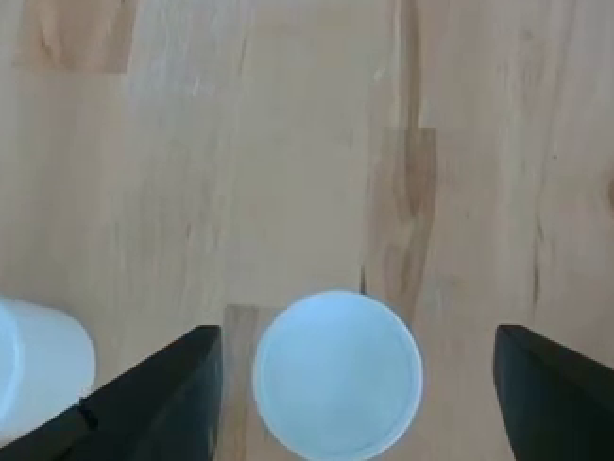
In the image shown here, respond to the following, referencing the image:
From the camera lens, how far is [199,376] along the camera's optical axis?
0.287 ft

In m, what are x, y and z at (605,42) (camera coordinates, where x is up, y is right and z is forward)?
(0.065, 0.104, 0.214)

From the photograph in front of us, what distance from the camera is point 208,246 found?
0.677 ft

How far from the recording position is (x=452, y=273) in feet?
0.653

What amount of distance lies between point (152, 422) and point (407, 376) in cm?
6.8

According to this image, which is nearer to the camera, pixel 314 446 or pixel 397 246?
pixel 314 446

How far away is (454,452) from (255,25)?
16.0 cm

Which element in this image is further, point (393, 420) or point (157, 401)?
point (393, 420)

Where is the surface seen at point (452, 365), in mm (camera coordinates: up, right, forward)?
(-43, 46, 192)

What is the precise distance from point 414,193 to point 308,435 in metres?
0.104

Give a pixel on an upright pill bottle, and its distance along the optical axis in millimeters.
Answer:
(341, 376), 126 millimeters

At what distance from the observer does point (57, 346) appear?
17.6cm

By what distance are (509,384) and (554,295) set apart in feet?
0.351

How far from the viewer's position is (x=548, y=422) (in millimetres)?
86

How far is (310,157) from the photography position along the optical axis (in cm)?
21.1

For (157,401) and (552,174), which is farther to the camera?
(552,174)

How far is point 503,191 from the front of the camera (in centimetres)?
20.4

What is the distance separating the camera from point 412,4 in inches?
8.73
